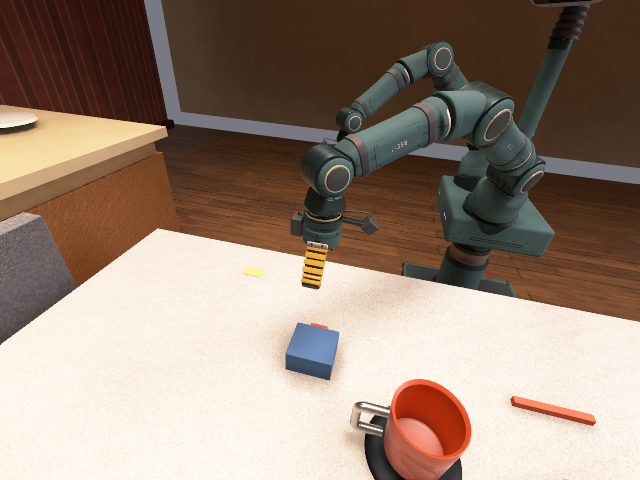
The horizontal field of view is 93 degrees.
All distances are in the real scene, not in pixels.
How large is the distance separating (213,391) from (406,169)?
12.760 feet

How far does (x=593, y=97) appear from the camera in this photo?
4418 millimetres

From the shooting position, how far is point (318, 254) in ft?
1.735

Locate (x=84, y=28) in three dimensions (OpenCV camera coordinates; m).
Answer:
(-2.672, -2.400, 3.470)

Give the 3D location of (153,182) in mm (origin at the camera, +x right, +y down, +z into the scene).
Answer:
(-874, -302, 1605)

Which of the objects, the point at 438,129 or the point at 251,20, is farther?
the point at 251,20

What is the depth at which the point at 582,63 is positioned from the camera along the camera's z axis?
4251mm

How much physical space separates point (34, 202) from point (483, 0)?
17.828 ft

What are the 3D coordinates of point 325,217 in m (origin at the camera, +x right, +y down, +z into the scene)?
(0.009, -0.037, 0.509)

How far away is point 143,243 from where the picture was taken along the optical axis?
102.4 centimetres

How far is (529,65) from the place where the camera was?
14.423ft

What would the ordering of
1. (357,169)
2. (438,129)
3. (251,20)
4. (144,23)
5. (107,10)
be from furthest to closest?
(251,20)
(144,23)
(107,10)
(438,129)
(357,169)

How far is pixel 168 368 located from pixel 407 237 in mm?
2261

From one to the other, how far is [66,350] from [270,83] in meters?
5.553

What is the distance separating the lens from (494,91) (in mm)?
547

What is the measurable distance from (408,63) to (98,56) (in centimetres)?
435.8

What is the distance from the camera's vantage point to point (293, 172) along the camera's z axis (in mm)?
3711

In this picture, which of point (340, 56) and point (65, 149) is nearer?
point (65, 149)

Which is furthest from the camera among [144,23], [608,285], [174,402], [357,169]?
[144,23]

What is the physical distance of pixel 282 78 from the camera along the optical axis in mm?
5261

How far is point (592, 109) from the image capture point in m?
4.493

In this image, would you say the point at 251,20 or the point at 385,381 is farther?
the point at 251,20

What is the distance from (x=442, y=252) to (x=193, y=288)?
209.1 cm
